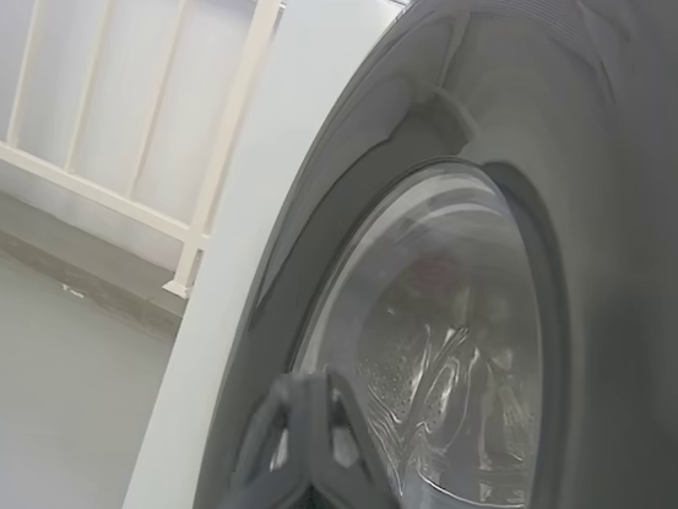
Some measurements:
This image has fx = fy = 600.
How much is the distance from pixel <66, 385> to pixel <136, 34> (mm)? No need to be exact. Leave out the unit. 776
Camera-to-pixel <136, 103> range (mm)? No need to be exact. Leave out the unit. 1364
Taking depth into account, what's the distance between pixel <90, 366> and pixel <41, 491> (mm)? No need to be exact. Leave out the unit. 375
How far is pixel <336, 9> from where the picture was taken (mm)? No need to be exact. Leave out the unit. 507
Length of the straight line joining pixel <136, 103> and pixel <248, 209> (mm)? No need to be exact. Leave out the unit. 967
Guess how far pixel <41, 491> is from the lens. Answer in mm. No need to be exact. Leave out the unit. 830
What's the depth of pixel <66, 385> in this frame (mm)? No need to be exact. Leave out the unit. 1090
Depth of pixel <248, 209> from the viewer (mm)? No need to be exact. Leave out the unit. 530
